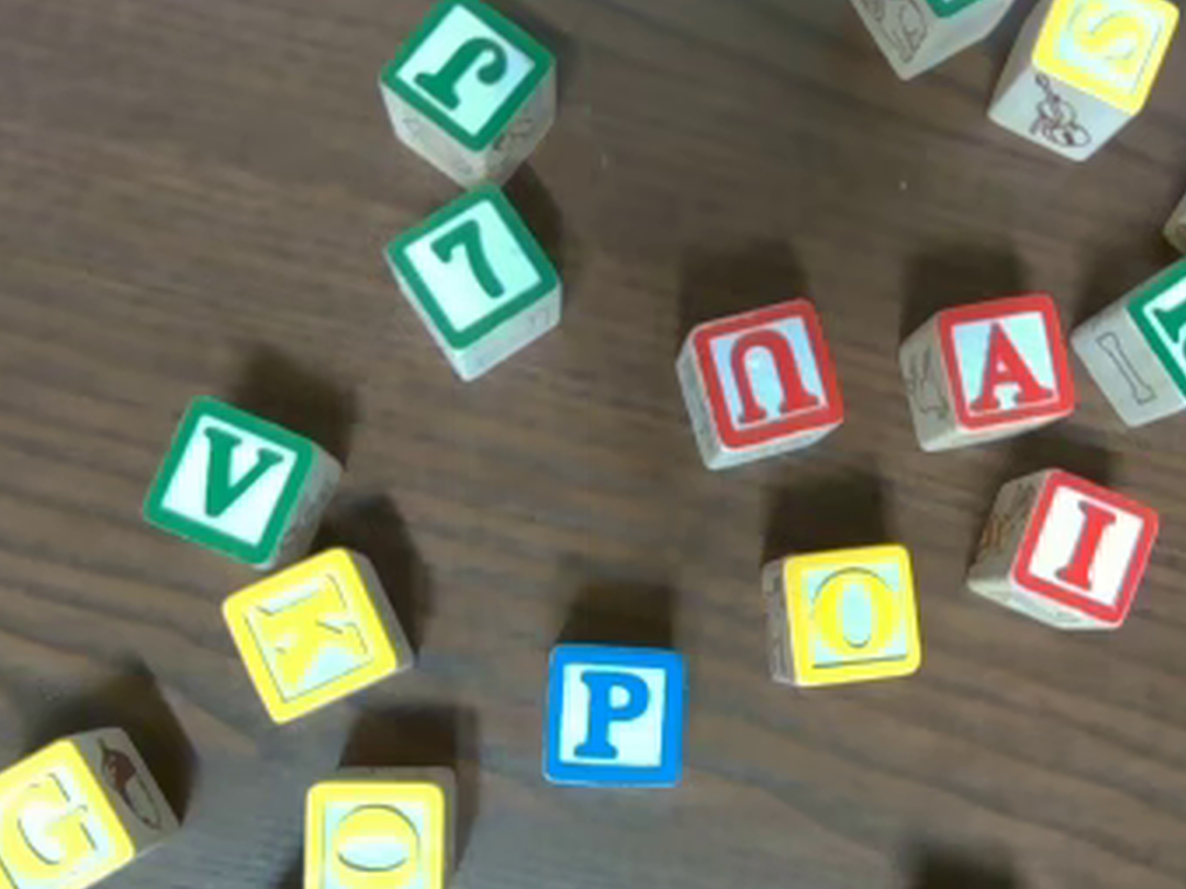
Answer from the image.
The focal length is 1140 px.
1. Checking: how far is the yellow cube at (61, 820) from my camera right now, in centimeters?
24.2 centimeters
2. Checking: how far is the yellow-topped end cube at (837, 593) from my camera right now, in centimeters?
25.9 centimeters
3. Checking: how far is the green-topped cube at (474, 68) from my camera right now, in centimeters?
25.8 centimeters
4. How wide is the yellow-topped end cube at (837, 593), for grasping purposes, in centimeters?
3.3 centimeters
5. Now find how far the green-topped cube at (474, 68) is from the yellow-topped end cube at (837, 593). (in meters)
0.145 meters
